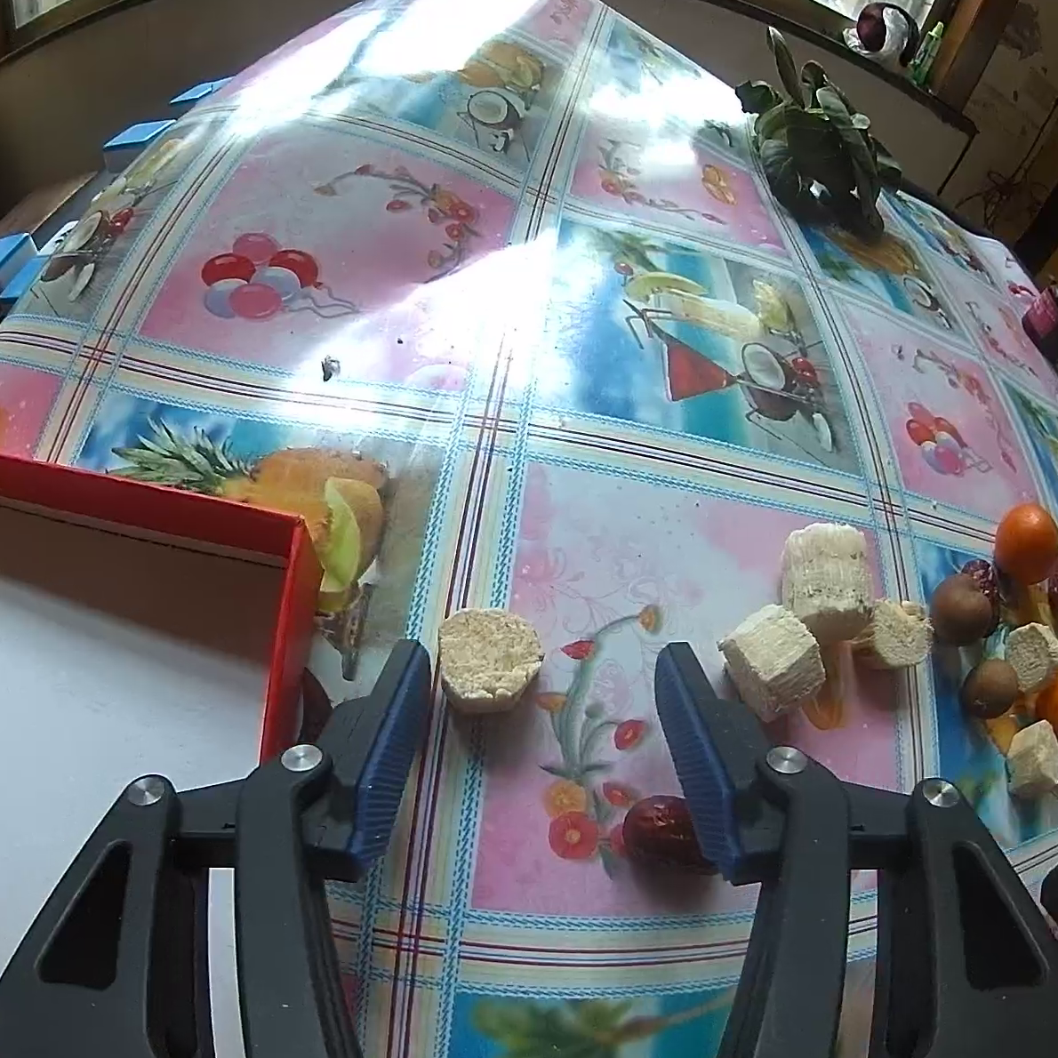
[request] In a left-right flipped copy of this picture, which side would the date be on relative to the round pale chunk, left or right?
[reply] left
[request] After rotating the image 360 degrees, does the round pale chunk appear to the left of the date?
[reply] yes
